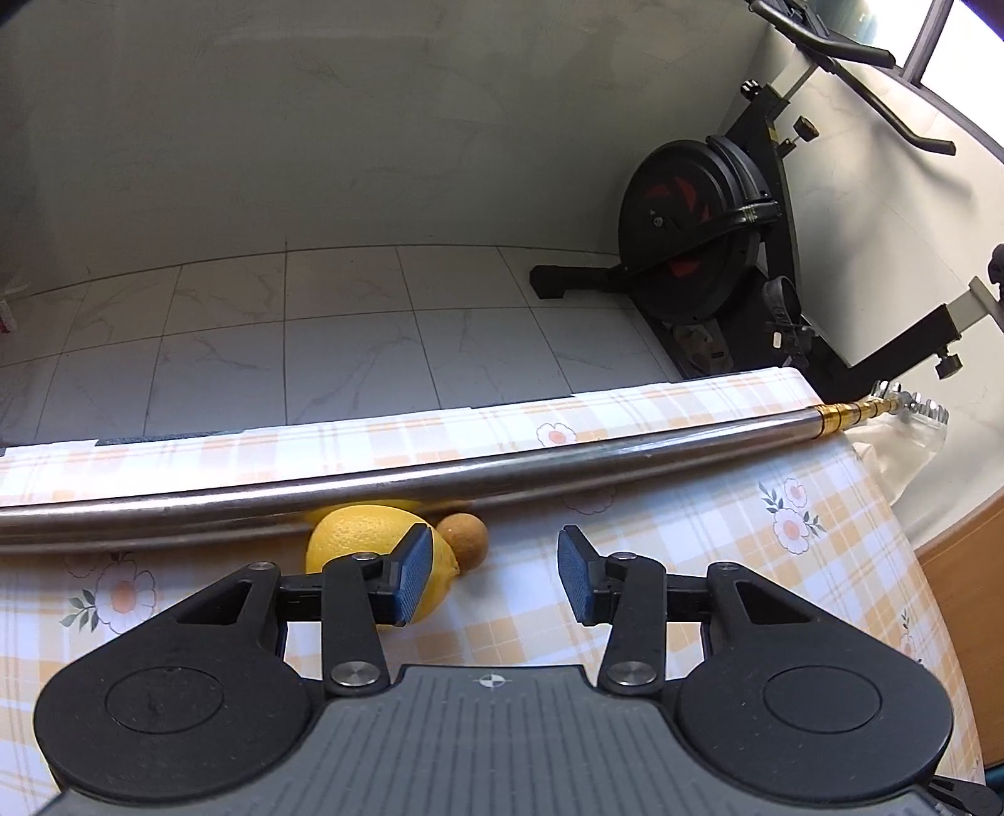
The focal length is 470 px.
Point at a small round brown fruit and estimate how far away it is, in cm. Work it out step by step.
Location: (465, 540)
Edges: (453, 514), (480, 563)
Size in the image = sqrt((480 - 453)^2 + (563 - 514)^2) = 56 px
Actual size ≈ 2.8 cm
Distance = focal length * actual size / size in the image = 470 * 2.8 / 56 = 23.5 cm
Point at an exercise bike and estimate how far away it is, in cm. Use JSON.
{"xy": [697, 232], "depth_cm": 92.3}
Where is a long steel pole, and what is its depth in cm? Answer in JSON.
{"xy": [440, 477], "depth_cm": 23.0}
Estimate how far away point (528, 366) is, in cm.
105.1
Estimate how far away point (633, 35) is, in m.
0.83
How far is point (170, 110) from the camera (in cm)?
67.3
